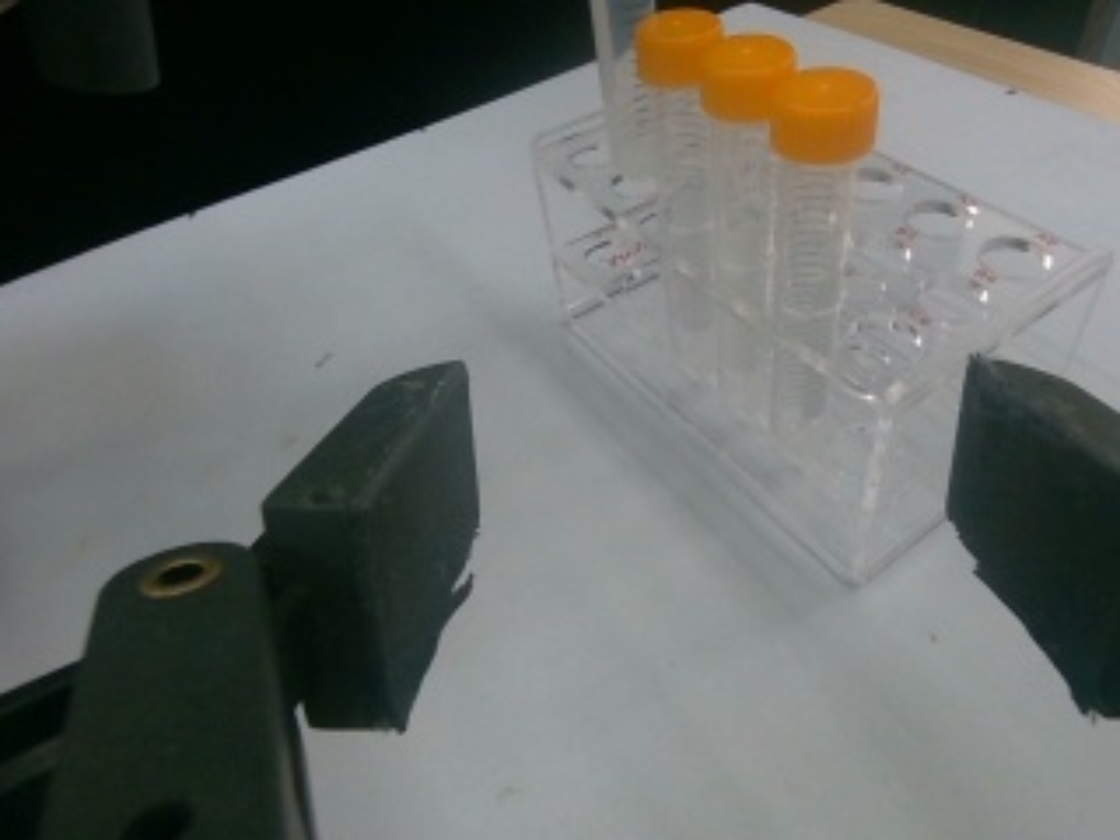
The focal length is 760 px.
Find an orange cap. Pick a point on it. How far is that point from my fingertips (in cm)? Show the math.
Where the fingertips would meet: at (720, 464), depth ≈ 11.2 cm
Orange cap: at (824, 103), depth ≈ 14.4 cm
Ahead = object depth − fingertip depth = 14.4 − 11.2 = 3.2 cm
Right of the fingertips ≈ 2.2 cm
Down from the fingertips ≈ -6.7 cm
Straight-line distance = √(ahead² + right² + down²) = √(3.2² + 2.2² + (-6.7)²) = 7.7 cm
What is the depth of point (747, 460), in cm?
24.2
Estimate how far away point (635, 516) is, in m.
0.231
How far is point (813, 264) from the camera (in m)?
0.172
